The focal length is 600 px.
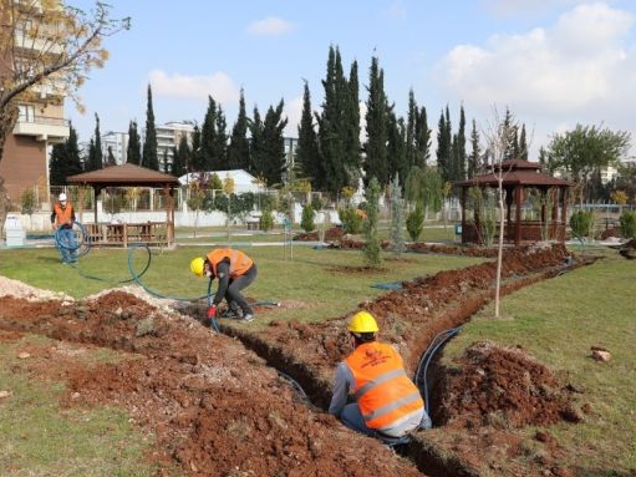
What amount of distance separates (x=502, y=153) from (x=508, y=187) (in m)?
12.9

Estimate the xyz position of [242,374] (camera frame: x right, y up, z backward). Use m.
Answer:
(-0.76, -1.36, -5.99)

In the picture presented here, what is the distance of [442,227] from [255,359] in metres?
34.0

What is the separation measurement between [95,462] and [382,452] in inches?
75.1

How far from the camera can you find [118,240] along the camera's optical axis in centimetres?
2024

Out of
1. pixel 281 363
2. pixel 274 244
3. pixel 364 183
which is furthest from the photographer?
pixel 364 183

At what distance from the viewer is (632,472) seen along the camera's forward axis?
12.6 feet

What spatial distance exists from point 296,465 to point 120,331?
449 cm

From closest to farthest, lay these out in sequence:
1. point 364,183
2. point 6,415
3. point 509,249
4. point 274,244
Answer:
1. point 6,415
2. point 509,249
3. point 274,244
4. point 364,183

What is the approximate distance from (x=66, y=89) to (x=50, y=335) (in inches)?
313

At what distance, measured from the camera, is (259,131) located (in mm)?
55625

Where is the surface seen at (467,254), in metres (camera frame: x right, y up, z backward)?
(4.77, -0.52, -19.32)

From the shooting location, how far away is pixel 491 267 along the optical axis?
13663 millimetres

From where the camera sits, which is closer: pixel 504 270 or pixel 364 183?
pixel 504 270

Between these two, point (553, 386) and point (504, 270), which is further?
point (504, 270)

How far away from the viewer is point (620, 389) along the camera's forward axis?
213 inches

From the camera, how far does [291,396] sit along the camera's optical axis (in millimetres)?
5831

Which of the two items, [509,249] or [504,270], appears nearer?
[504,270]

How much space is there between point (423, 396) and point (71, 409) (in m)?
3.34

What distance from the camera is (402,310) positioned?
8.75m

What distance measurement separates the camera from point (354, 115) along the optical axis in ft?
161

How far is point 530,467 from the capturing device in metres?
3.89

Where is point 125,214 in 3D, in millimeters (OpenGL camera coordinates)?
(-11534, 1409, -35884)
